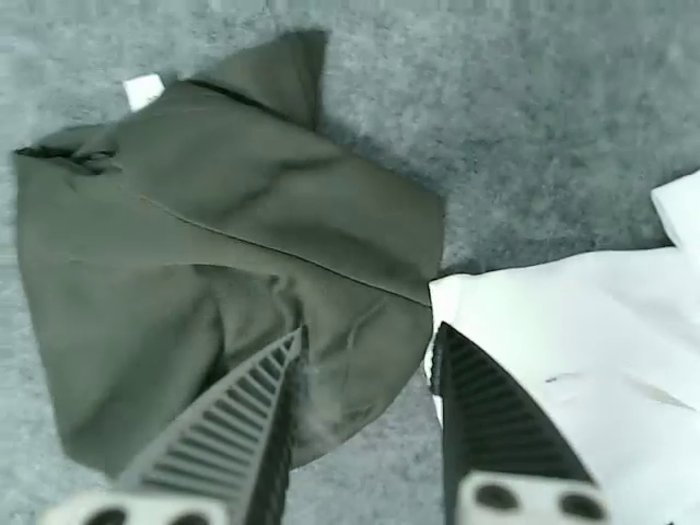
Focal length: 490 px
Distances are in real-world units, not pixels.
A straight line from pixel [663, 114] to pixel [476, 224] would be 8.7 cm long.
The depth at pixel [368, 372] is 20.3 cm.
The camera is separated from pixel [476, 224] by 21.4 cm.
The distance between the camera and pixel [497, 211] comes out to 21.3 cm.
